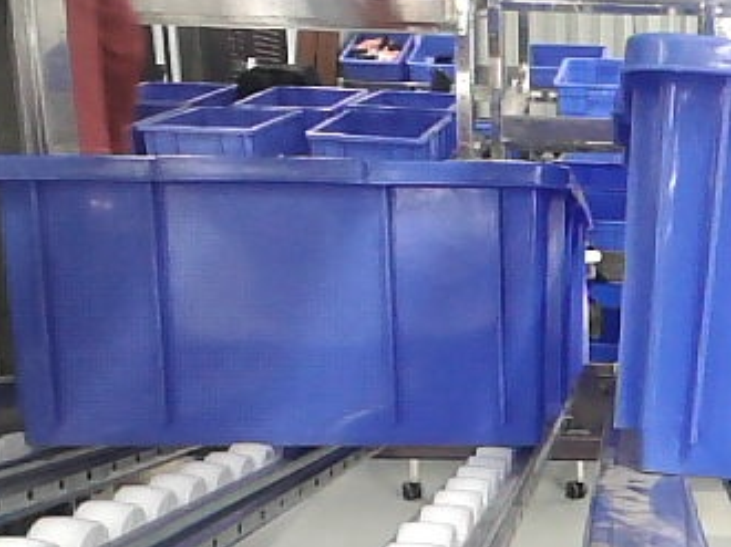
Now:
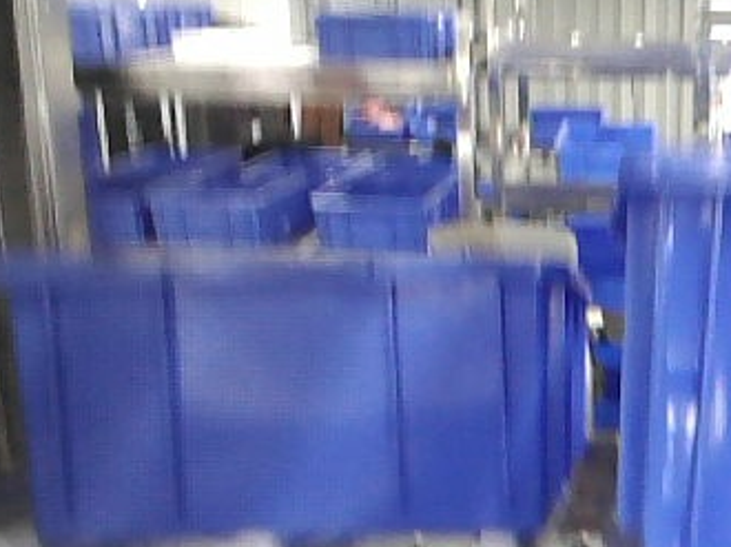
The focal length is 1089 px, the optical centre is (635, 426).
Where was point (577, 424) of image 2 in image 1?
[575, 344]
